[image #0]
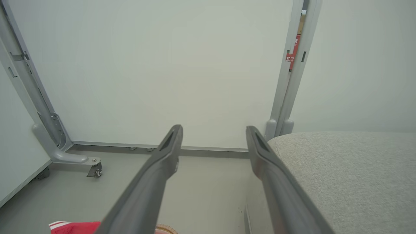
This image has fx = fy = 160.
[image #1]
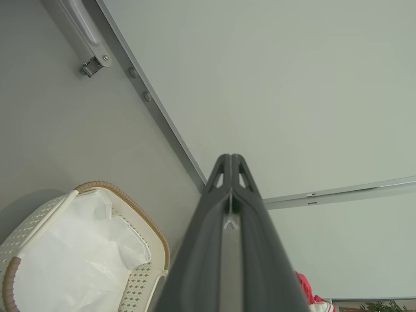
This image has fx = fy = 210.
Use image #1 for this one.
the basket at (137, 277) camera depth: 54 cm
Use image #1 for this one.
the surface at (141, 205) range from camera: 70 cm
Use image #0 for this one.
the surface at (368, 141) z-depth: 33 cm
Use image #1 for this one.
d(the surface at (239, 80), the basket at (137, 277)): 64 cm
